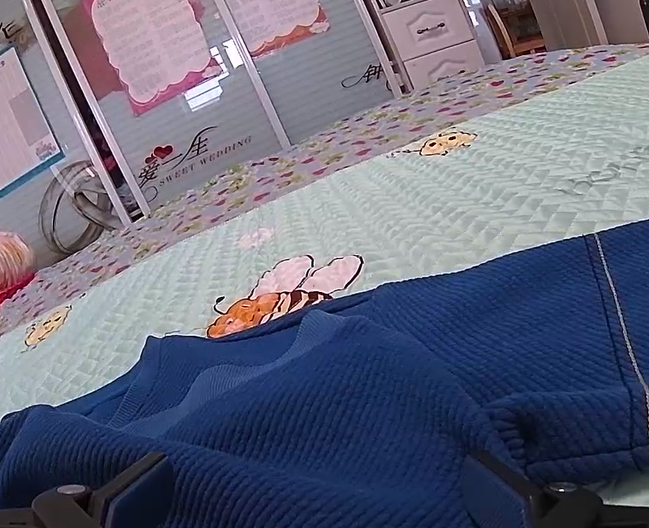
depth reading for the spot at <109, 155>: 2.2 m
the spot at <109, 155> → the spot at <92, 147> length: 0.1 m
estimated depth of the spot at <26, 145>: 2.1 m
